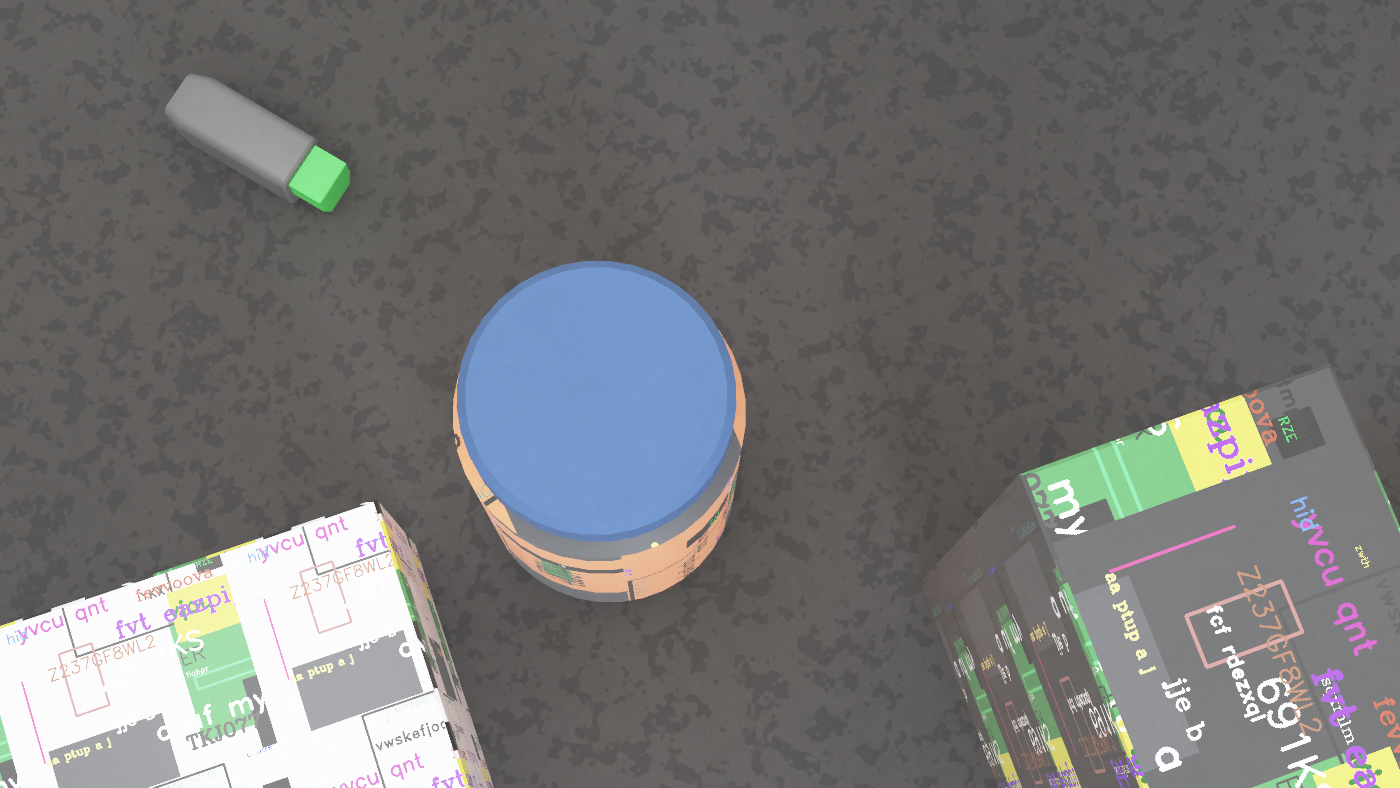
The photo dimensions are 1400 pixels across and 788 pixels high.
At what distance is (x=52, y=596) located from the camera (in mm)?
567

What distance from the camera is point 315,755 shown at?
1.584ft

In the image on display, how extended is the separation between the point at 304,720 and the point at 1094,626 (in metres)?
0.183

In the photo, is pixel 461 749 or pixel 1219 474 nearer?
pixel 1219 474

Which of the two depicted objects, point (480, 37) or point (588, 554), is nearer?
point (588, 554)

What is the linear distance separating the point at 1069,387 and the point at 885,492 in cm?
5.7

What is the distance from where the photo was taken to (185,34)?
23.56 inches

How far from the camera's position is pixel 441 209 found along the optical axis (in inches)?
23.19

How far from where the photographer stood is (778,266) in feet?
1.926

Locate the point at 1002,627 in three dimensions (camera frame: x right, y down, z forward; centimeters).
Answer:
(6.6, 5.1, 47.6)

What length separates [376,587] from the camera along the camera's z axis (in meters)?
0.490

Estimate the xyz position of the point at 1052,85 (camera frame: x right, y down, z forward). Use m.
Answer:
(0.096, -0.084, 0.598)

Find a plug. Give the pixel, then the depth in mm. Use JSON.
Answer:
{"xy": [256, 143], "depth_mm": 573}

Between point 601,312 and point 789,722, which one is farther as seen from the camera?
point 789,722

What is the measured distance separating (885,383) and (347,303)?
14.5 cm

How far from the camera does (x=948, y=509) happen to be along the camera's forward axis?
574 millimetres

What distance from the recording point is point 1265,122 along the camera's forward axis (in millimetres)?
597
